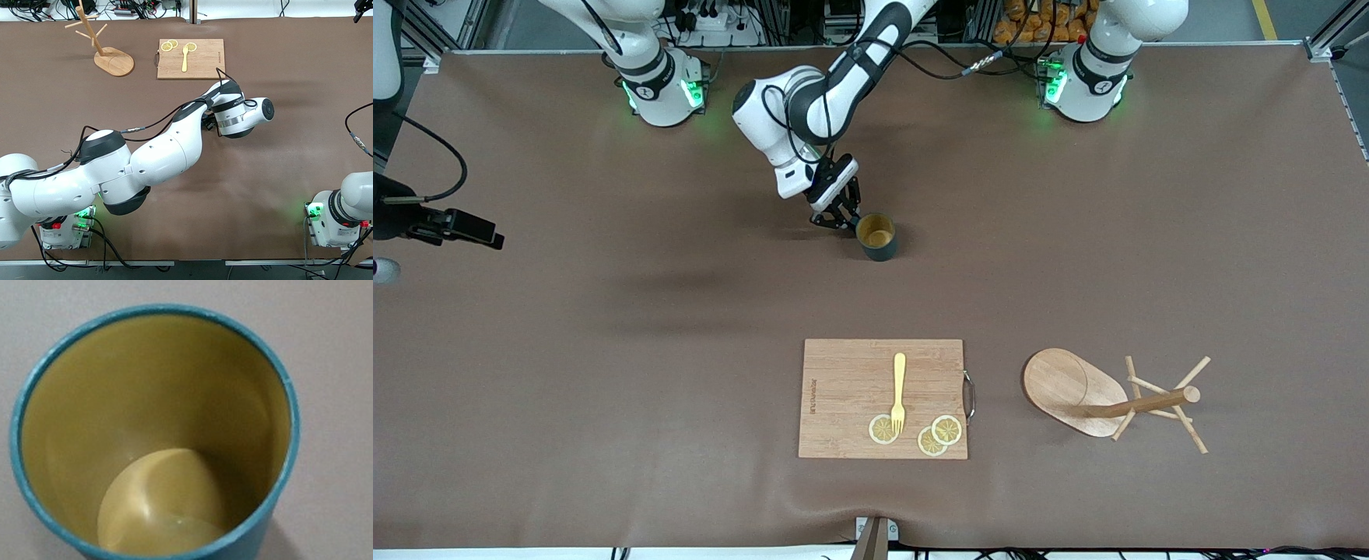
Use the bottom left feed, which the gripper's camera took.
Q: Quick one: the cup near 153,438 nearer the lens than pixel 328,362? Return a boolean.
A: true
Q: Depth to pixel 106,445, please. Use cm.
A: 19
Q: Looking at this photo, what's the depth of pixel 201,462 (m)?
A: 0.20
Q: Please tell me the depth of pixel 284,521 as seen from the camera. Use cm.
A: 22
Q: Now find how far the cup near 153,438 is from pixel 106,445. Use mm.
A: 20
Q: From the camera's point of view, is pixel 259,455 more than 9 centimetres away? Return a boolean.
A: true
